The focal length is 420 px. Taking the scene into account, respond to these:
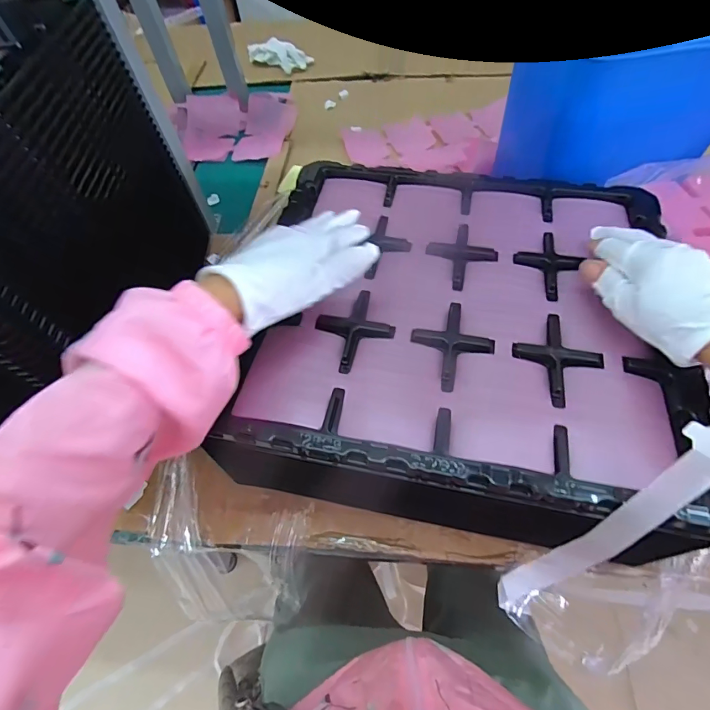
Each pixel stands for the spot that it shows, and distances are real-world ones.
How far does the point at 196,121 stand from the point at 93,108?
43.9 cm

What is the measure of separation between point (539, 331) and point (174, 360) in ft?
0.916

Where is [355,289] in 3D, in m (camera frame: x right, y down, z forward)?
(0.000, -0.059, 0.379)

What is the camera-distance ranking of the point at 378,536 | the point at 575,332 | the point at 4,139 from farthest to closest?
the point at 378,536 > the point at 575,332 > the point at 4,139

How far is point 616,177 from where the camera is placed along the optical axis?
49.4 cm

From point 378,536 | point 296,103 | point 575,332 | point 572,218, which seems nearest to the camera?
point 575,332

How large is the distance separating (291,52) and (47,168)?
78.7cm

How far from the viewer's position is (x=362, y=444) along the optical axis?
29.4 cm

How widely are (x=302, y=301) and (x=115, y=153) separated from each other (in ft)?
0.808

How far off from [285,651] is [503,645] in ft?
0.888

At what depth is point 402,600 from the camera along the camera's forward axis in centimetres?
98.1

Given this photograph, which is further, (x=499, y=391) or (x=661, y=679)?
(x=661, y=679)

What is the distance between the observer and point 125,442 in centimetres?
24.0

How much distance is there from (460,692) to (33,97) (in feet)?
1.843

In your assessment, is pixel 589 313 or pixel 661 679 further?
pixel 661 679

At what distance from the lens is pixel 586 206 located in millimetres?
429

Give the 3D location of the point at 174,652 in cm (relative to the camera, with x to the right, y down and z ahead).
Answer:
(-41.9, 69.0, 97.0)

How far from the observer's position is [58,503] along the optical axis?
21.7 cm

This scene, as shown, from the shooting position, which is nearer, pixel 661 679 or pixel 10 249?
pixel 10 249

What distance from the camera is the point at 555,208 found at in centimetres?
43.0

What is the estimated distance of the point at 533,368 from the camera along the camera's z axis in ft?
1.066

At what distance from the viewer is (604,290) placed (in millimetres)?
326

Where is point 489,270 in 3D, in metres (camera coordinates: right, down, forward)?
(0.125, -0.079, 0.389)
